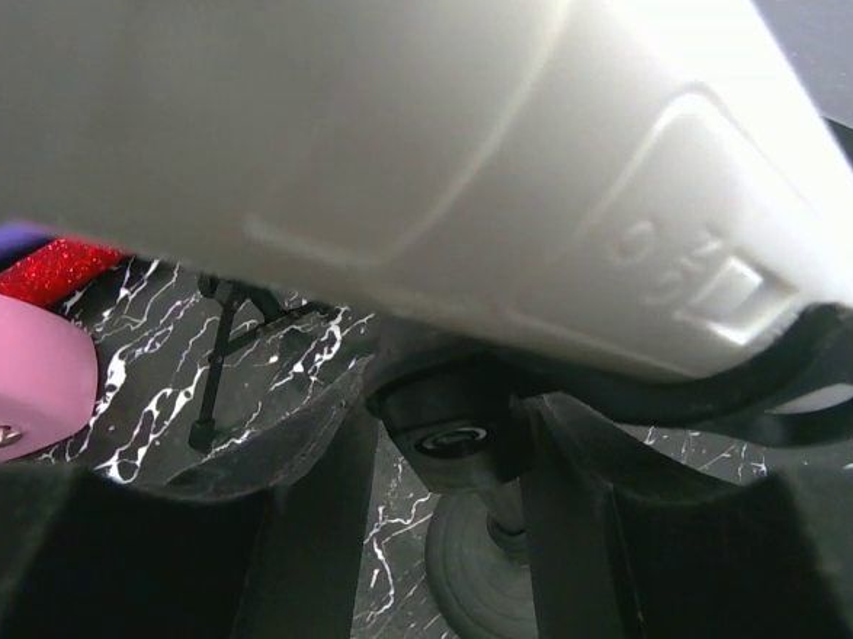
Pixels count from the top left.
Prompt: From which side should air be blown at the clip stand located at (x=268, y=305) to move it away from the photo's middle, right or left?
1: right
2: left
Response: 1

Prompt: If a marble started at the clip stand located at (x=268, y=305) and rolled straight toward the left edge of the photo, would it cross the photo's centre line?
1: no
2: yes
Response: 1

